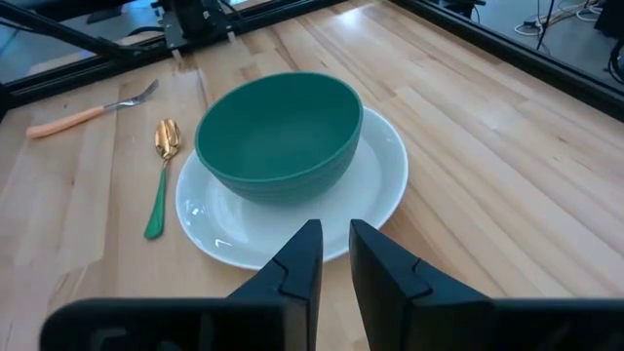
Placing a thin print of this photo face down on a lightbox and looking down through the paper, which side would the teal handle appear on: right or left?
right
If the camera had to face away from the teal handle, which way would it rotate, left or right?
right
